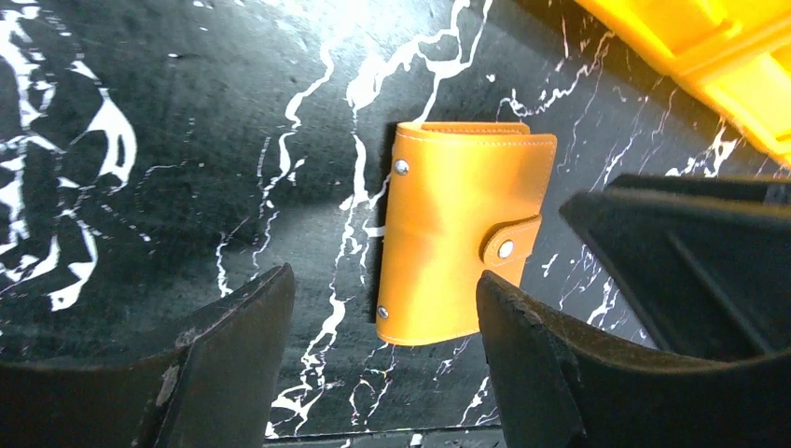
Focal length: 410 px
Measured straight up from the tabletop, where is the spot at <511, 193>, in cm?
2.1 cm
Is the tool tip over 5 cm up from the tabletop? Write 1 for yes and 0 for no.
0
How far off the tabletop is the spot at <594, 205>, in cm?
6.0 cm
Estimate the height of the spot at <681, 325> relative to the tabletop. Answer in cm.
9.7 cm
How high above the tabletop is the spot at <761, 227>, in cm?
10.2 cm
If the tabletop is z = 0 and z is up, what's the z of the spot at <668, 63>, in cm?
3.2 cm
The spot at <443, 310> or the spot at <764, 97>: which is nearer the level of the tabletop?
the spot at <443, 310>
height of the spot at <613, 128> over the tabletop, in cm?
0.0 cm
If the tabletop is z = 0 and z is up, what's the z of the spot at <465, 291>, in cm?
2.2 cm
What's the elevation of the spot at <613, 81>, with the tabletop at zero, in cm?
0.0 cm
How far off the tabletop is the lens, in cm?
15.3 cm
